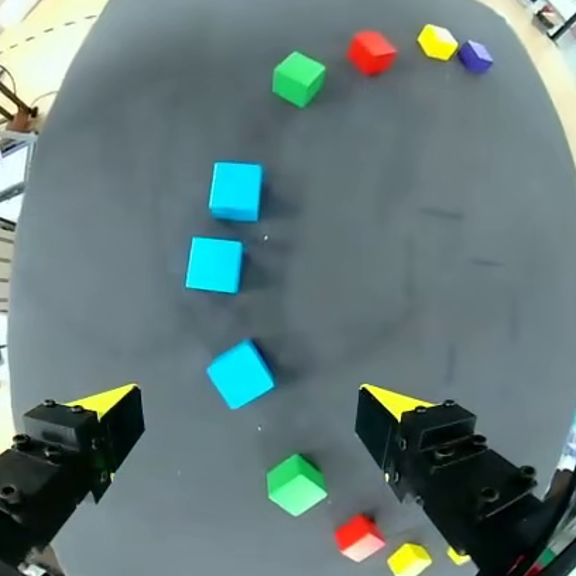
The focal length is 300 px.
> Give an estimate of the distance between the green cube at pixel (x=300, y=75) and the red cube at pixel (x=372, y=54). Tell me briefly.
Approximately 78 mm.
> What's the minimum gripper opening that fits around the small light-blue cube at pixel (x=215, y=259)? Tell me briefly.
Close to 31 mm.
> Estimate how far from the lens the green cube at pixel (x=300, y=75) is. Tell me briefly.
Approximately 180 mm.
